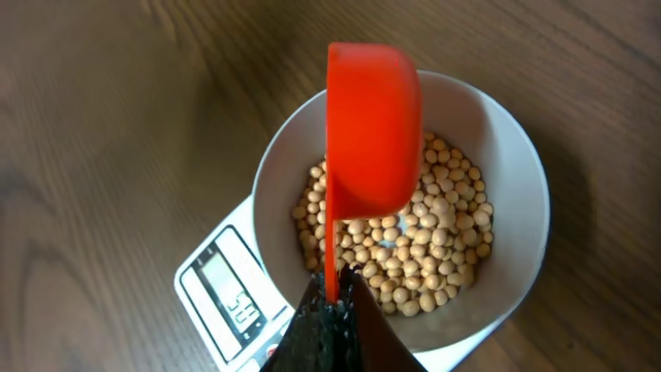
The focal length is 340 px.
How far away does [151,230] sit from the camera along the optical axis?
26.6 centimetres

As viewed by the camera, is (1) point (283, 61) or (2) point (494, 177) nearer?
(2) point (494, 177)

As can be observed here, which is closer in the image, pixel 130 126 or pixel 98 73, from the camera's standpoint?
pixel 130 126

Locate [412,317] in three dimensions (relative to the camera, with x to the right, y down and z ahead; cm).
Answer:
(3.9, 6.0, 15.1)

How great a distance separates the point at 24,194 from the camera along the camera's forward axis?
319 millimetres

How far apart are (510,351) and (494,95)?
0.160 m

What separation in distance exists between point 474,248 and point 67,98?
0.408 m

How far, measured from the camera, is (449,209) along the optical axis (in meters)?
0.163

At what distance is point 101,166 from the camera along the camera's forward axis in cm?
30.3

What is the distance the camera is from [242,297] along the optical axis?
209mm

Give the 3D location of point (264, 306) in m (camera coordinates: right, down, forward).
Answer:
(-0.038, 0.074, 0.202)

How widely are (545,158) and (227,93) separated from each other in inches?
9.70

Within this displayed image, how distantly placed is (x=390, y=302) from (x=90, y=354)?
0.235 metres

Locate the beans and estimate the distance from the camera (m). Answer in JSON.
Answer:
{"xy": [434, 259], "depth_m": 0.156}

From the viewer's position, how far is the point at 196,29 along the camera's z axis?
0.328 m

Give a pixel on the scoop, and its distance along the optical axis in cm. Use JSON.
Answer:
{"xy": [372, 124], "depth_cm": 9.6}

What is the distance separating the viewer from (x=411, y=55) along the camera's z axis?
256mm

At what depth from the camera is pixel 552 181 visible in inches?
7.95

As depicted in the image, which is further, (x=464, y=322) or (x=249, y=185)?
(x=249, y=185)
